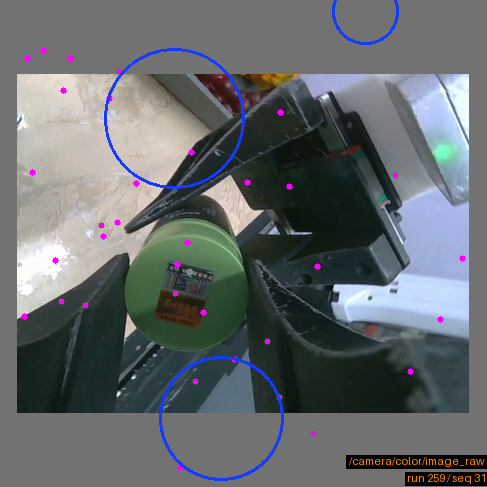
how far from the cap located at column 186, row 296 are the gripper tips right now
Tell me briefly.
Something like 2.0 centimetres.
